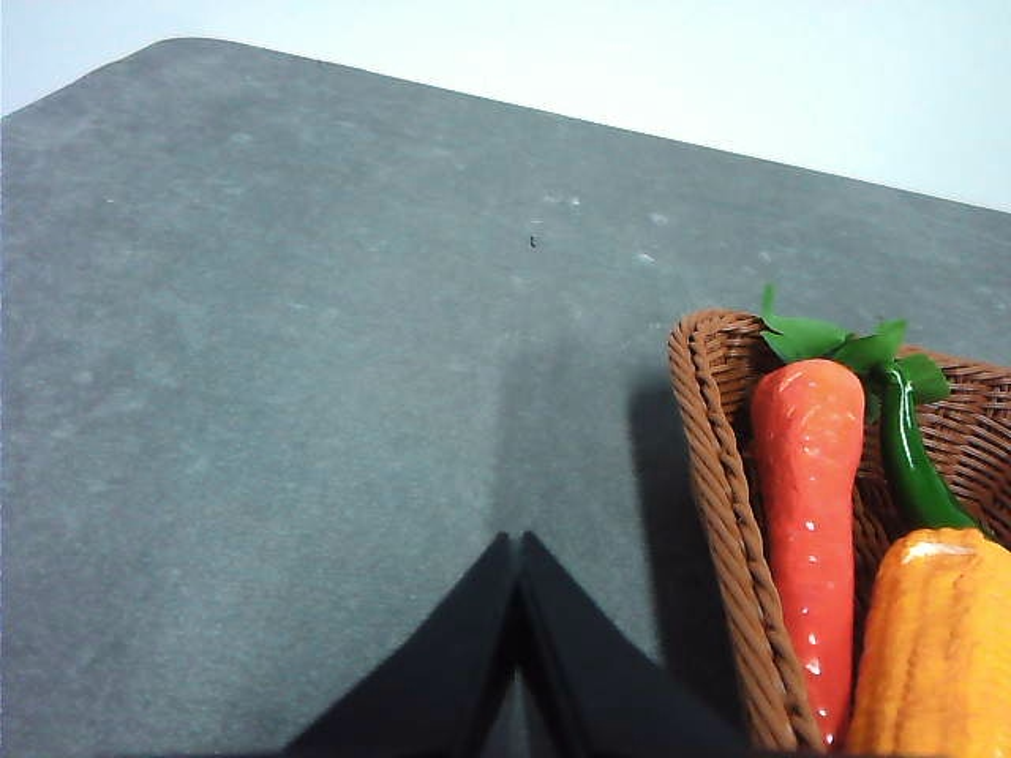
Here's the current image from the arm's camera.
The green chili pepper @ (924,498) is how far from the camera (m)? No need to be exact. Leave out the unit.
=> 0.28
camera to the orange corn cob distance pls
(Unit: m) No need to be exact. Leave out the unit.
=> 0.19
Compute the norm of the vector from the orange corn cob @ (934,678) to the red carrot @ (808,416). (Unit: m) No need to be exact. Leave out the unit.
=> 0.10
